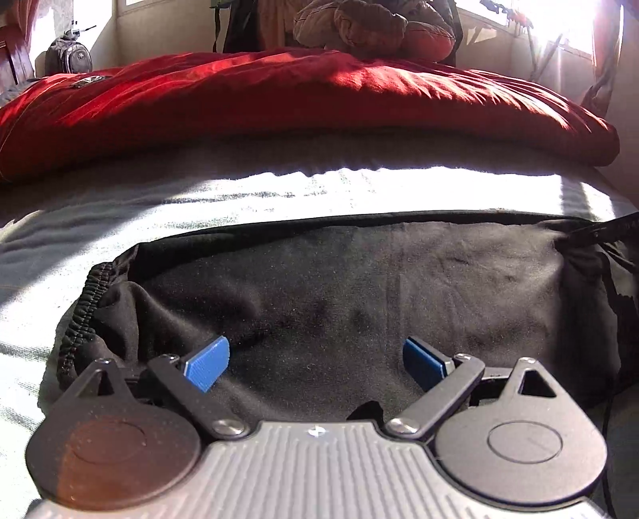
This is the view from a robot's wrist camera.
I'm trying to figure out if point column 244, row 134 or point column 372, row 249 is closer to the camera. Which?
Point column 372, row 249 is nearer.
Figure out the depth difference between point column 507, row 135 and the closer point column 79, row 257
It's 220 millimetres farther away.
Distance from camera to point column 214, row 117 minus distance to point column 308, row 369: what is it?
Point column 214, row 117 is farther by 198 millimetres.
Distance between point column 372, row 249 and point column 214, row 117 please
They're about 298 millimetres apart.
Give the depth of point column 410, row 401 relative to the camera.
The depth is 147 millimetres.
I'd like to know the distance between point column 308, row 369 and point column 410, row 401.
Somewhere around 60 millimetres.
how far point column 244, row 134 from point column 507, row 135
Somewhere around 470 millimetres.
